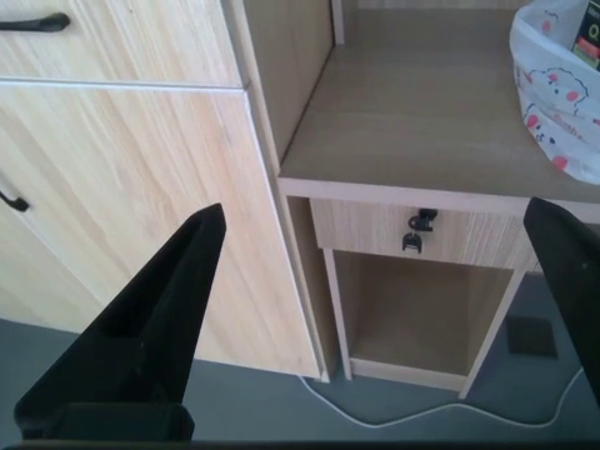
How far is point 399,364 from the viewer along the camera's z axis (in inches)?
35.09

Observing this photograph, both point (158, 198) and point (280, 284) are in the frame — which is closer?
point (158, 198)

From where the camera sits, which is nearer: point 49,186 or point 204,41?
point 204,41

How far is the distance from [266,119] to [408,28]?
0.379m

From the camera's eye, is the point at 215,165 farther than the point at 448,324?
No

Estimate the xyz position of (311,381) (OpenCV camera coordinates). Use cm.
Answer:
(3.2, 38.6, 99.5)

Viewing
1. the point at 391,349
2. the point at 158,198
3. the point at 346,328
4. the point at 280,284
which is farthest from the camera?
the point at 391,349

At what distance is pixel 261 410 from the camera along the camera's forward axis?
964mm

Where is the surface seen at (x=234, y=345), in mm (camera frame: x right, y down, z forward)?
(-136, 259, 883)

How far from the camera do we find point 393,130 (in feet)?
1.659

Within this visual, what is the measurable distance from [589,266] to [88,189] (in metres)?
0.597

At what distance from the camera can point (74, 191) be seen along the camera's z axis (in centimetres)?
58.6

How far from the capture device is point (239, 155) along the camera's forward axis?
465mm

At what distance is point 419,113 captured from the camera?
523 millimetres

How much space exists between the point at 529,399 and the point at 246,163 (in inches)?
35.33

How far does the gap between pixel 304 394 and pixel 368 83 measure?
73.3 centimetres

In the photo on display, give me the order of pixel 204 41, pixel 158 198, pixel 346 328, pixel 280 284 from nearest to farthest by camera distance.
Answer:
pixel 204 41 < pixel 158 198 < pixel 280 284 < pixel 346 328

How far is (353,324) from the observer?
0.874 m

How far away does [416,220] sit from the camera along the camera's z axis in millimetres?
469

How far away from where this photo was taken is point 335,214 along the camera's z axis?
51.5 cm

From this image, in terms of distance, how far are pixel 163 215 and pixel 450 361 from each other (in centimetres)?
67.5

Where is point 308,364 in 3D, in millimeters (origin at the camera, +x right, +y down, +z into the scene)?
(20, 301, 875)
